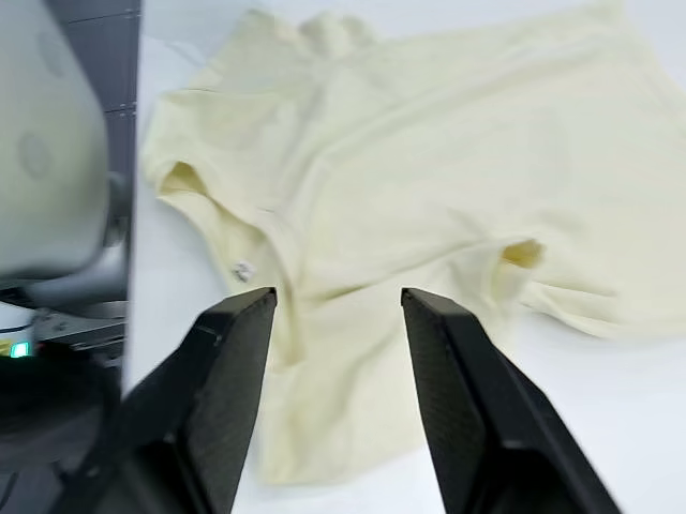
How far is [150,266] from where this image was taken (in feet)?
0.755

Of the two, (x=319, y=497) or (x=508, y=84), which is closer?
(x=319, y=497)

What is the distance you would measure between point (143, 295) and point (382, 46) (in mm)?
299

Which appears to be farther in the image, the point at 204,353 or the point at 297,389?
the point at 297,389

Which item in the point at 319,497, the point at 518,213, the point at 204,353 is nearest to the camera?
the point at 204,353

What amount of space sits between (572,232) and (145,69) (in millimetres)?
388

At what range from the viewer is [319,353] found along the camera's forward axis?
8.12 inches

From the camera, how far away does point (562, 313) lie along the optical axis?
222mm

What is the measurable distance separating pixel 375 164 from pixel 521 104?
151mm

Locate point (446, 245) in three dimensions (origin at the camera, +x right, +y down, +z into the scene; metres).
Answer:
(0.076, -0.021, 0.237)

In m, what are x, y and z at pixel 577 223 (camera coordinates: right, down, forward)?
(0.181, -0.039, 0.252)

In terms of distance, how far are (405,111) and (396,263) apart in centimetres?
14.4

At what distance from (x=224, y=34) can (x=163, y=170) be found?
0.170 m

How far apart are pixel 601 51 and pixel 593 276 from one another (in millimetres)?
245

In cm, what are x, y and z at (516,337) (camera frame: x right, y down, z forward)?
(11.7, 4.3, 22.0)

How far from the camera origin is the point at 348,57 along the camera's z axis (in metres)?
0.300

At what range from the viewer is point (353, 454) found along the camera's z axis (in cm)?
18.6

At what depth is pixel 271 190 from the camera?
243 mm

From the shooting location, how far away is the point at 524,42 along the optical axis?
0.316 metres

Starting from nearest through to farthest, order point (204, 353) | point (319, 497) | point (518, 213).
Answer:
point (204, 353) < point (319, 497) < point (518, 213)

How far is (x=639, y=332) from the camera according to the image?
0.228 metres

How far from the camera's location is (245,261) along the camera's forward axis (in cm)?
22.0
